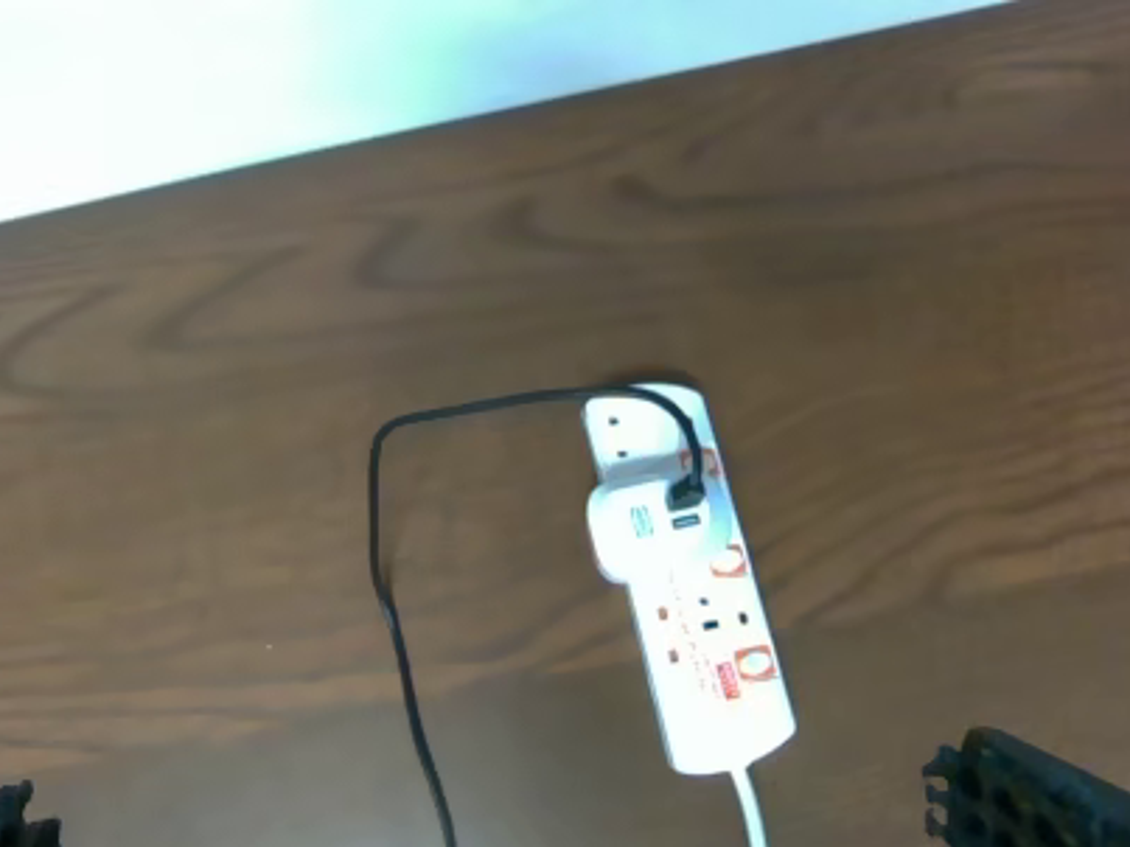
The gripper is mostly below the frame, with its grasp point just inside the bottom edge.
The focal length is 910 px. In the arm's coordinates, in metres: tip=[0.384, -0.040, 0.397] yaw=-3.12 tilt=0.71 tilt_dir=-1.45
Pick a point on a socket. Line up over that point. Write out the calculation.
Socket: pixel (696, 601)
Spot straight below the gripper: (522, 778)
Offset right in the image ~ 0.091 m
Offset up in the image ~ 0.089 m
Image right, in the arm's axes = (cos(yaw), sin(yaw)) = (cos(-3.12), sin(-3.12)) = (-1.000, -0.022)
Image up, in the arm's axes = (-sin(yaw), cos(yaw)) = (0.022, -1.000)
Move = offset right * image right + offset up * image up = 0.091 * (-1.000, -0.022) + 0.089 * (0.022, -1.000) = (-0.089, -0.091) m
New position = tip + move = (0.384, -0.040) + (-0.089, -0.091) = (0.295, -0.131) m
Distance to move = sqrt((-0.089)**2 + (-0.091)**2) = 0.127 m
Lined up to begin with (within 0.02 m)? 0.127 >= 0.02, so no
